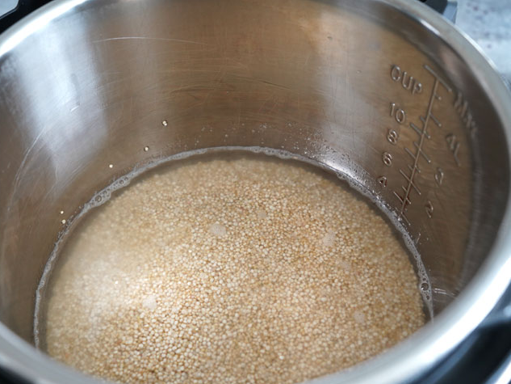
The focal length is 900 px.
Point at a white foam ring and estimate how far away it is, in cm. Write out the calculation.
Location: (256, 149)
Endpoints: (65, 224), (388, 208)
Apparent span = √((388 - 65)² + (224 - 208)²) = 323 px
Physical span ≈ 17.2 cm
Distance from the camera = focal length · physical span / apparent span = 900 · 17.2 / 323 = 47.9 cm
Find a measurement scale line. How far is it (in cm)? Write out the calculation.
Location: (420, 139)
Endpoints: (403, 215), (433, 71)
Apparent span = √((433 - 403)² + (215 - 71)²) = 147 px
Physical span ≈ 7.2 cm
Distance from the camera = focal length · physical span / apparent span = 900 · 7.2 / 147 = 44.1 cm
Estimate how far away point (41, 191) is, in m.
0.444
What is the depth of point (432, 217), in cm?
43.8
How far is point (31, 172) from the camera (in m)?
0.431
